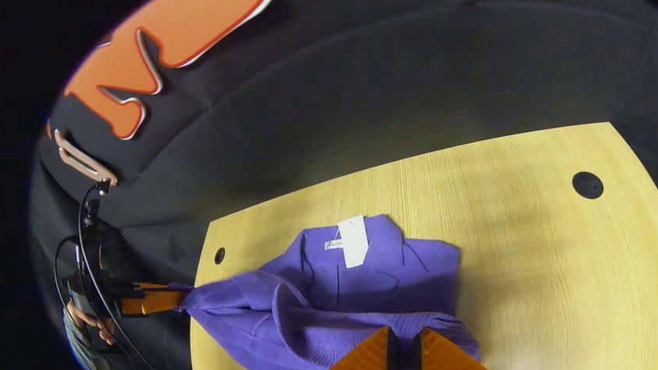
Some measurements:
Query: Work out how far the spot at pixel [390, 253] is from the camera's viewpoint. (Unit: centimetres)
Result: 34.3
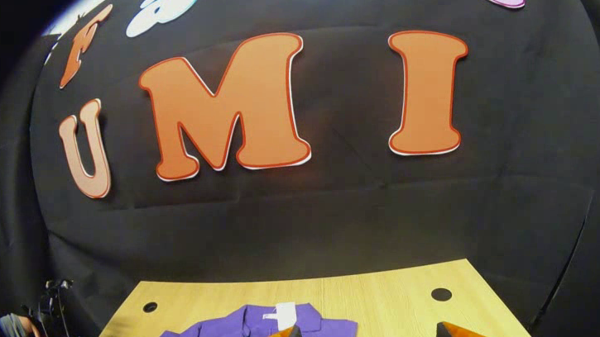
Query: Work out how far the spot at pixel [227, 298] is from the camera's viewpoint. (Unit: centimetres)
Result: 64.2
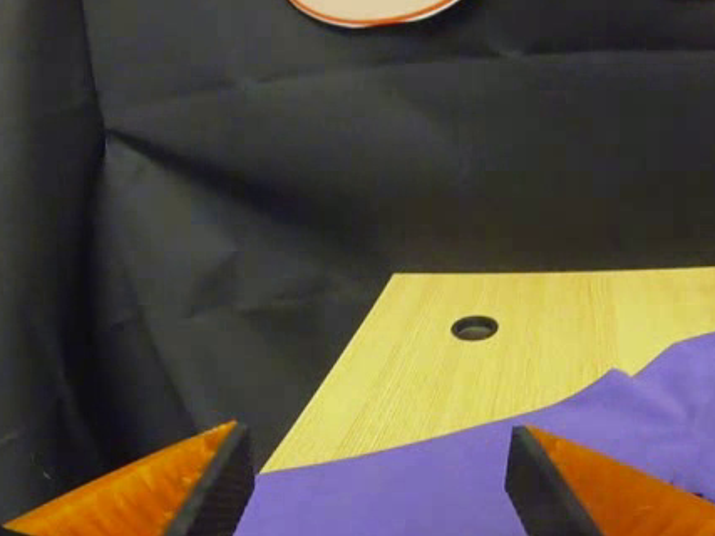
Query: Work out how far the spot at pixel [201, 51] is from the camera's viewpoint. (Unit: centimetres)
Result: 68.6
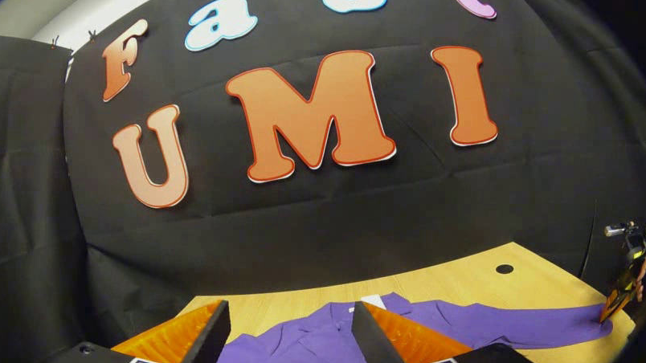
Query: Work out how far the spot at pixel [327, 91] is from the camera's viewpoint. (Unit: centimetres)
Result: 62.3
